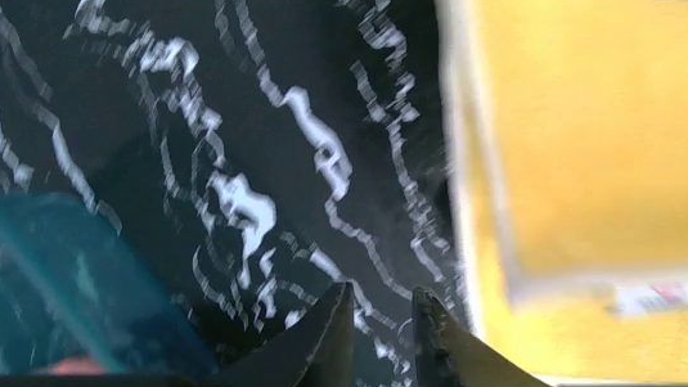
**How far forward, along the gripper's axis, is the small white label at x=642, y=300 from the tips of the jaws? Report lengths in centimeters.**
2.8

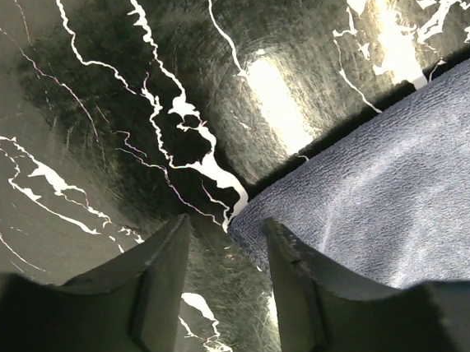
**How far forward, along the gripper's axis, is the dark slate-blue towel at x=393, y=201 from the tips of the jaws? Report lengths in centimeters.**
2.0

